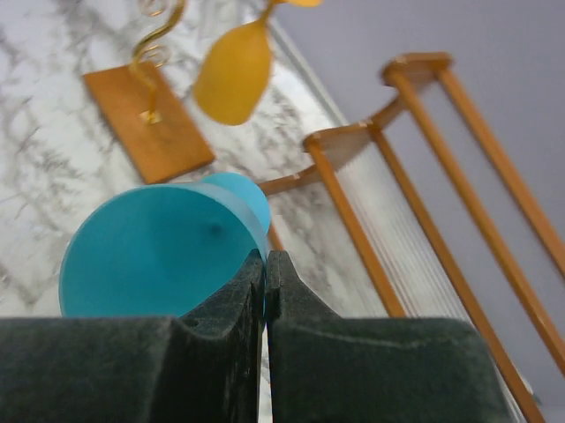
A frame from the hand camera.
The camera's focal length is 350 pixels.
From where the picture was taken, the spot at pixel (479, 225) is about 0.34 m away.
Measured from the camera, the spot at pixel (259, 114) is 0.67 m away.
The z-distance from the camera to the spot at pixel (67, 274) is 0.14 m.
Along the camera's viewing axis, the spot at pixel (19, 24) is 0.55 m out.
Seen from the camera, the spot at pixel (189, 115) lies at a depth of 0.61 m.
